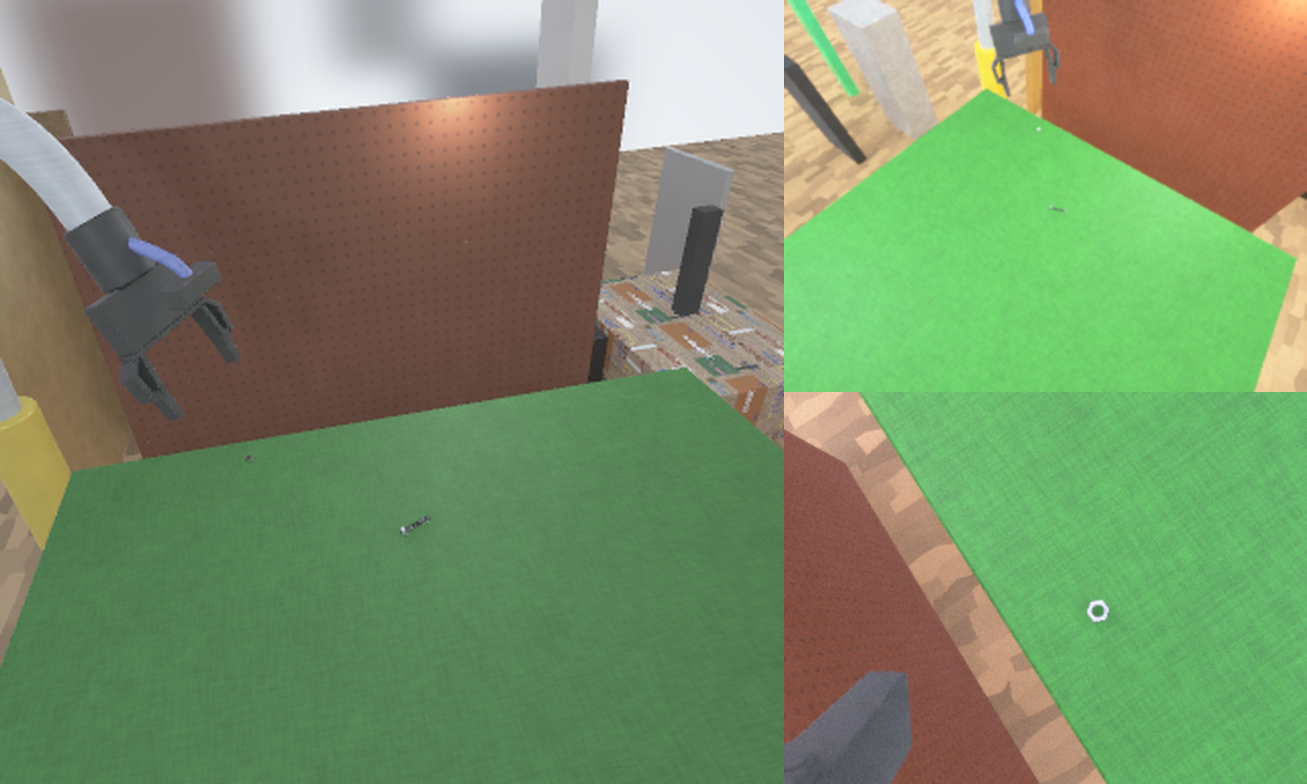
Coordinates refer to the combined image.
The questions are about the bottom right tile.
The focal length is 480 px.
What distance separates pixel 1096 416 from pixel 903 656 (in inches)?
26.76

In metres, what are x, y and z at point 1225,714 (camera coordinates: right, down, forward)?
(0.087, 0.061, 0.229)

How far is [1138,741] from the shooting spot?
9.25 inches

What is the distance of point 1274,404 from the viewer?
0.233m

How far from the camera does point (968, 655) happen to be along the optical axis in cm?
109.3

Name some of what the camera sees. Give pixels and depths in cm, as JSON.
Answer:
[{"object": "nut", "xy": [1104, 612], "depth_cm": 23.6}]

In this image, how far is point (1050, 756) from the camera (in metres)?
1.051

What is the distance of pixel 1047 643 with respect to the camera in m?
0.245

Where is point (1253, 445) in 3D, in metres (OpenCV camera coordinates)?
(0.108, -0.074, 0.234)

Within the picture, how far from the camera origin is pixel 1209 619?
0.232 meters

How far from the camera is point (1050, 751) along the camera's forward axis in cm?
105.1

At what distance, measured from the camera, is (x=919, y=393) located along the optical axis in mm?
265

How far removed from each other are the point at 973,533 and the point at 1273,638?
0.529 feet
